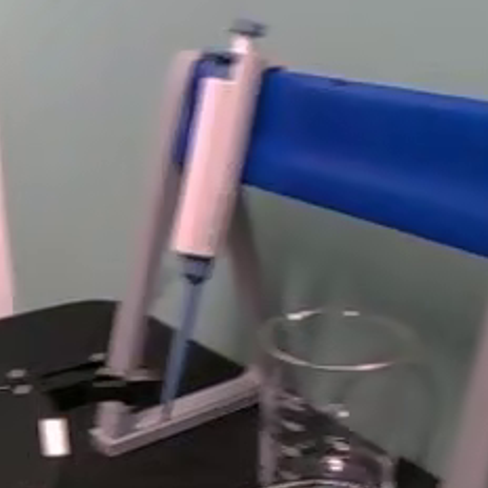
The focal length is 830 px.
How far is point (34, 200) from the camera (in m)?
0.984
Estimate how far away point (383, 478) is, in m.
0.523
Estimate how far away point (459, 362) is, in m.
0.544
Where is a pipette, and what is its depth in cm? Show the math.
Position in the image: (219, 141)
Edge pixels: (177, 214), (229, 224)
Size in pixels = sqrt((229 - 177)**2 + (224 - 214)**2) = 53 px
Physical size ~ 3.1 cm
Distance = focal length * physical size / size in pixels = 830 * 3.1 / 53 = 48.5 cm
